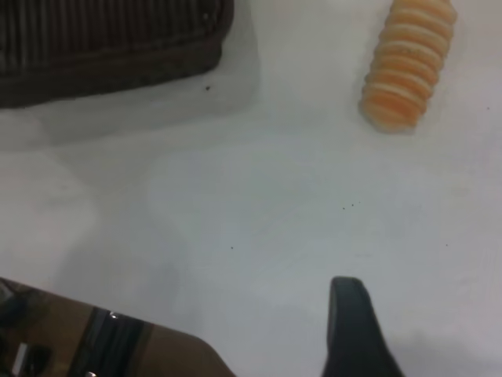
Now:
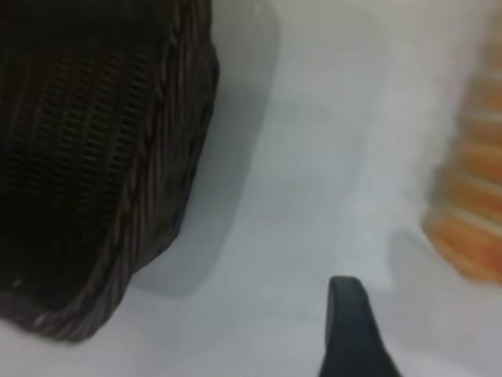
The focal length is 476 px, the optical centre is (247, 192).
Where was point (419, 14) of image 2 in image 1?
[362, 11]
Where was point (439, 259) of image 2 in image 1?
[380, 132]
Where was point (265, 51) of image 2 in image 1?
[274, 29]
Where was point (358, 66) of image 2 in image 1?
[330, 36]
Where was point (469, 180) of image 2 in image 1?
[395, 72]
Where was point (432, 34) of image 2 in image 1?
[370, 20]
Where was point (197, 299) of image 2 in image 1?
[231, 170]
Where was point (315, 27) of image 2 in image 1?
[304, 17]
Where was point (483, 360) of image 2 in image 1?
[408, 182]
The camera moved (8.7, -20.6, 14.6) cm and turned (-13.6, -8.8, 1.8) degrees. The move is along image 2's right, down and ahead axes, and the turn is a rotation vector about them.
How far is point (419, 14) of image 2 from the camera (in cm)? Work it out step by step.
Same point in image 1: (362, 11)
Lens distortion: small
Corrected for the turn = (362, 11) rotated by (13.6, 8.8, -1.8) degrees = (457, -155)
Parallax in y = -155 − 14 = -169 px
Pixels from centre = -155 − 192 = -347 px
Depth = (focal length × move down − pixels from centre × move ahead) ÷ parallax = (476 × (-20.6) − (-347) × 14.6) ÷ (-169) = (-9805.6 − (-5066.2)) ÷ (-169) = -4739.4 ÷ (-169) = 28.0 cm
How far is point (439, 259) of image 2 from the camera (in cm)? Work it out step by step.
Same point in image 1: (380, 132)
Lens distortion: small
Corrected for the turn = (380, 132) rotated by (13.6, 8.8, -1.8) degrees = (471, -2)
Parallax in y = -2 − 259 = -261 px
Pixels from centre = -2 − 192 = -194 px
Depth = (focal length × move down − pixels from centre × move ahead) ÷ parallax = (476 × (-20.6) − (-194) × 14.6) ÷ (-261) = (-9805.6 − (-2832.4)) ÷ (-261) = -6973.2 ÷ (-261) = 26.7 cm
